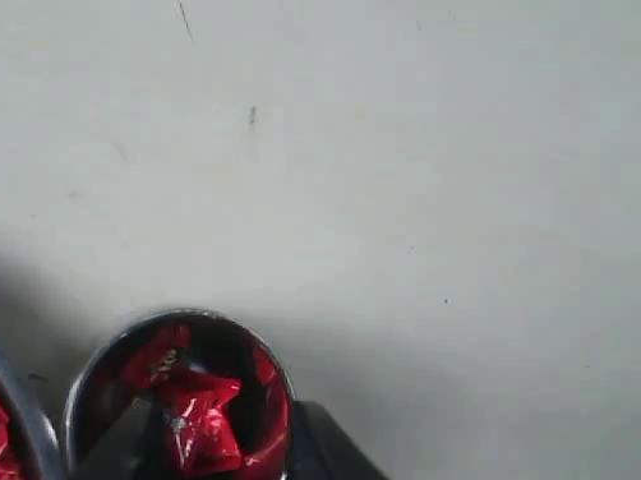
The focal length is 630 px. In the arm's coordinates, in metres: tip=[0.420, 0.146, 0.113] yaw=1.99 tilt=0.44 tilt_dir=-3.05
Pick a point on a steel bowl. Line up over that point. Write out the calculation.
Steel bowl: at (37, 450)
Where the gripper would land: (178, 385)
Offset right in the image ≈ -0.046 m
Offset up in the image ≈ -0.020 m
Image right, in the arm's axes = (cos(yaw), sin(yaw)) = (cos(1.99), sin(1.99)) = (-0.407, 0.913)
Image up, in the arm's axes = (-sin(yaw), cos(yaw)) = (-0.913, -0.407)
Move = offset right × image right + offset up × image up = -0.046 × (-0.407, 0.913) + (-0.020) × (-0.913, -0.407) = (0.037, -0.034) m
Target = tip + move = (0.420, 0.146) + (0.037, -0.034) = (0.457, 0.112) m
Distance to move = √(0.037² + (-0.034)²) = 0.050 m
Lined up to begin with (within 0.02 m)? 0.050 ≥ 0.02, so no
